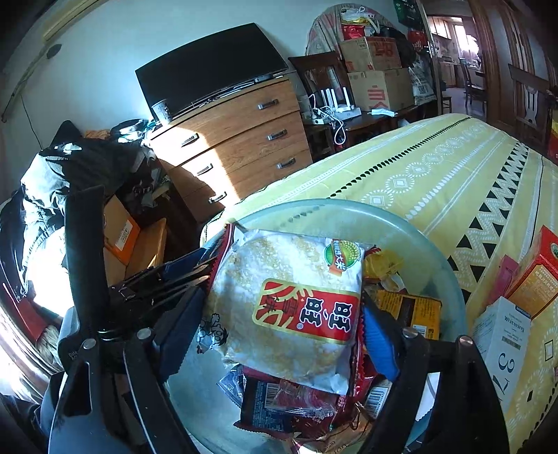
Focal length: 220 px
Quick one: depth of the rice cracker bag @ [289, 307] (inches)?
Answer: 3.9 in
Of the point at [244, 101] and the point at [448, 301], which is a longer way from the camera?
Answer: The point at [244, 101]
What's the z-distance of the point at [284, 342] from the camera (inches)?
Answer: 3.6 in
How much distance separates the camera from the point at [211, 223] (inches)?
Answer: 21.6 in
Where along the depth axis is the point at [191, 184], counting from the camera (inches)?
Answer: 38.9 in
